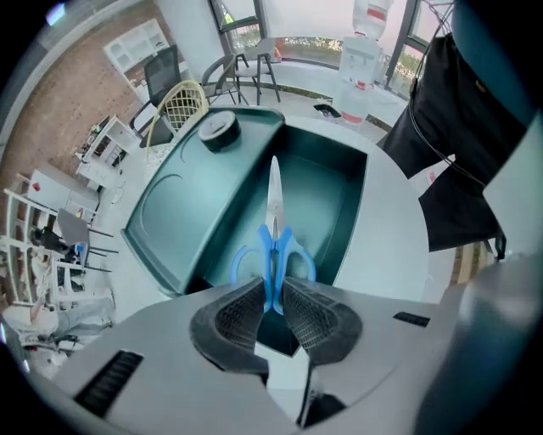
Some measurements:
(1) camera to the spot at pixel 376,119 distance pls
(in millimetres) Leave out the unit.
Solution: 1145
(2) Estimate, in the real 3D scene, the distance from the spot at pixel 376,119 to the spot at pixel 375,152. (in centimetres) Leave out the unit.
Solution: 186.3
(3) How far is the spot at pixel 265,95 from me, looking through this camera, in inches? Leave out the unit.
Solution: 60.9
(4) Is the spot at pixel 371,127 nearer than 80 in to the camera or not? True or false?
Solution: true
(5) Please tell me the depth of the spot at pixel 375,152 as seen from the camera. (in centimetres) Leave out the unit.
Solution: 19.8
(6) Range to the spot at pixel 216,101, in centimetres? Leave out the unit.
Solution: 163.2
